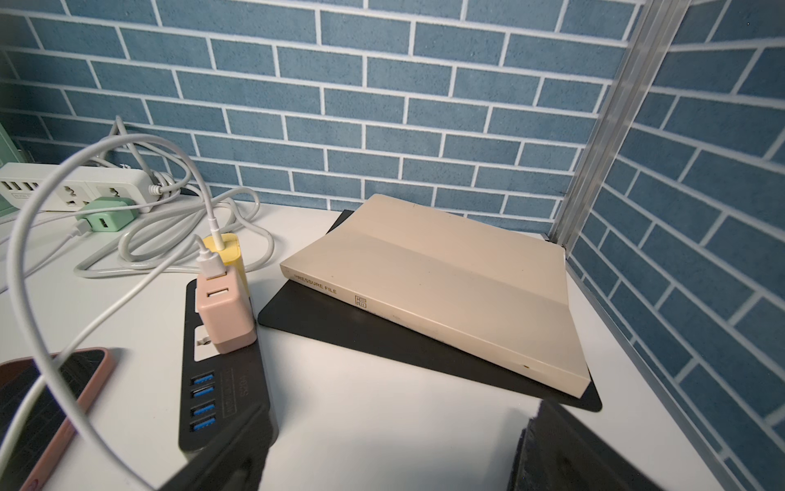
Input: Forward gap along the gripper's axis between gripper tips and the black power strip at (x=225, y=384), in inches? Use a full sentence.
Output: Along the gripper's pointing direction, the black power strip at (x=225, y=384) lies ahead of the fingertips by 2.6 inches.
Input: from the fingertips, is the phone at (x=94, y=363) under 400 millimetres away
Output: yep
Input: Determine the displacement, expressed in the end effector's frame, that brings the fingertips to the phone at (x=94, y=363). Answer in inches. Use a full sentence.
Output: In the gripper's own frame, the offset from the fingertips to the phone at (x=94, y=363) is 9.1 inches to the left, 2.9 inches down and 3.5 inches forward.
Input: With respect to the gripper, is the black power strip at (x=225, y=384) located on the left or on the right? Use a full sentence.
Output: For alignment with the black power strip at (x=225, y=384), the direction of travel is left.
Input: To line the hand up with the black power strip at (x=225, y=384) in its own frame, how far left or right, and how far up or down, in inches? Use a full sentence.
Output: Aligning the claw with the black power strip at (x=225, y=384) in the gripper's frame takes 4.6 inches to the left and 2.7 inches down.
